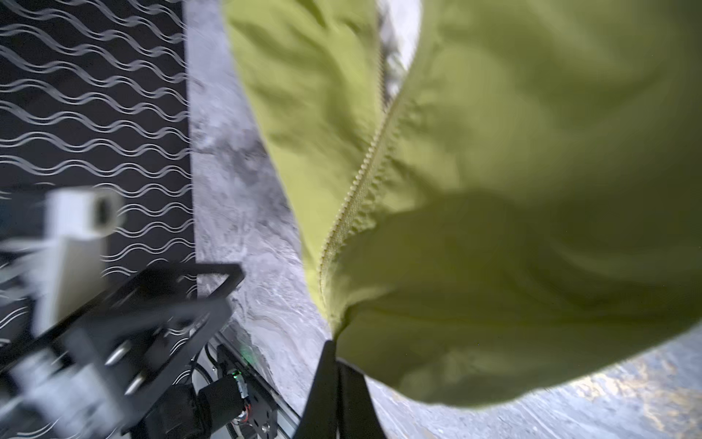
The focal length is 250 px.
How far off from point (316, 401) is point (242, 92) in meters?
0.407

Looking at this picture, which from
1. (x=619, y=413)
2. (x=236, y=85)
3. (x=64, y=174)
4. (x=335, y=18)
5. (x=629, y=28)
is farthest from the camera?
(x=64, y=174)

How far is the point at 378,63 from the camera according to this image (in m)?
0.185

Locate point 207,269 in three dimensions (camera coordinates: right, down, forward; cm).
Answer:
(-11.7, 4.7, 22.0)

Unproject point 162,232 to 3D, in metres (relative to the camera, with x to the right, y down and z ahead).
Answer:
(-0.416, 0.041, 0.578)

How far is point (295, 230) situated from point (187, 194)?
44.5 cm

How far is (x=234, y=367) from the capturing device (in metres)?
0.435

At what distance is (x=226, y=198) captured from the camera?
0.441m

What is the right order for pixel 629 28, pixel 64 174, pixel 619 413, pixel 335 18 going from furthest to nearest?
pixel 64 174, pixel 335 18, pixel 619 413, pixel 629 28

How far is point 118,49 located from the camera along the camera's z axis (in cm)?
50.2

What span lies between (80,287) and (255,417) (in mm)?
341

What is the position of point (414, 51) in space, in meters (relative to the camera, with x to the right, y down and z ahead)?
(0.048, -0.097, 0.155)

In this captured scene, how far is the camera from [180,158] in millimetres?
593

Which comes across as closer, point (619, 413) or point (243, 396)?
point (619, 413)

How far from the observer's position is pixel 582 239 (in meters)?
0.124

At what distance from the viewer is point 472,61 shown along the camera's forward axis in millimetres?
137

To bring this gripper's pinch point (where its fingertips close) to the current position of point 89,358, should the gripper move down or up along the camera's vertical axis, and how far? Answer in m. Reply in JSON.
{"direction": "down", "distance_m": 0.024}

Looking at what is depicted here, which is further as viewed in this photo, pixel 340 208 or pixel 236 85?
pixel 236 85

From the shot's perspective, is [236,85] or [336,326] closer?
[336,326]

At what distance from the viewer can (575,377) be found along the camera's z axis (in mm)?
123

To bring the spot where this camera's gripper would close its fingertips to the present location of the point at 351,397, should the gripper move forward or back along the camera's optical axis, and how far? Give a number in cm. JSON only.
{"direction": "back", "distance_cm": 2.9}

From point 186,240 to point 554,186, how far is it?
699 mm

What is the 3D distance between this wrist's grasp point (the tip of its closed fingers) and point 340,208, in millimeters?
104

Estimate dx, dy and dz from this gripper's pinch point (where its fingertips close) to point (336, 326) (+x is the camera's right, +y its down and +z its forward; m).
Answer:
(0.000, -0.003, 0.017)

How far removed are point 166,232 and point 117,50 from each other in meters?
0.367

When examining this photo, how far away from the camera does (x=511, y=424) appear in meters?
0.163

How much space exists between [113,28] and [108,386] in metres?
0.654
